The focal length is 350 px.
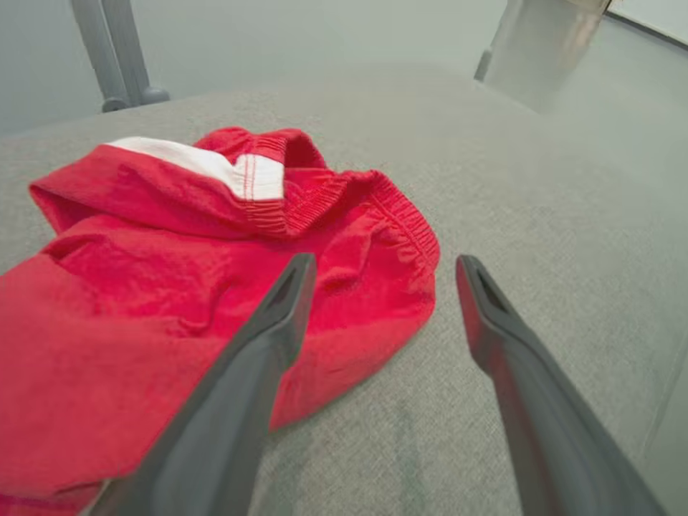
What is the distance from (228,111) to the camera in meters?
0.341

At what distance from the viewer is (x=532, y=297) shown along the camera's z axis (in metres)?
0.244

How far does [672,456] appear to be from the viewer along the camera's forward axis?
21.19 inches

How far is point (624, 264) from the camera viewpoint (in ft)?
0.950

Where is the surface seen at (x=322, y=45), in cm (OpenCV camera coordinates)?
(-4.6, -44.5, 72.2)

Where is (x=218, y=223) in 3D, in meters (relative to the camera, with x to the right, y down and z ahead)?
(-0.058, -0.016, 0.168)

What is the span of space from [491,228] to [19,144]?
0.380 m

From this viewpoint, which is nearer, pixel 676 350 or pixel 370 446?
pixel 370 446

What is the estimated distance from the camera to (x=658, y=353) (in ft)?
0.817

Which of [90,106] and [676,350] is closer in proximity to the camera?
[676,350]

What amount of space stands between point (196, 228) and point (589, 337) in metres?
0.261

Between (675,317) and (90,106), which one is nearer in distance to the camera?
(675,317)

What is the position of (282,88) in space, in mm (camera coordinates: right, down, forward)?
(-68, -190, 393)

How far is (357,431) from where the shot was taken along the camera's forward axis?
0.566 feet

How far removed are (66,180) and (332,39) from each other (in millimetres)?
710

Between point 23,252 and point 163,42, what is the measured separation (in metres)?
0.503

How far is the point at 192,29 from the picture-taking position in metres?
0.570

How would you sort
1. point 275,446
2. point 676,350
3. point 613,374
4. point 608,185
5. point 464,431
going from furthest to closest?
point 608,185 > point 676,350 > point 613,374 > point 464,431 > point 275,446

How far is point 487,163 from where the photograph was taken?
1.129ft

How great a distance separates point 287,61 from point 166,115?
46.4cm

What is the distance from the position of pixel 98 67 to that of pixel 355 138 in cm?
46.0

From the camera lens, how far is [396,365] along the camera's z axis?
19.5 centimetres

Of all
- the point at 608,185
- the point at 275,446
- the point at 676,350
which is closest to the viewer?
the point at 275,446
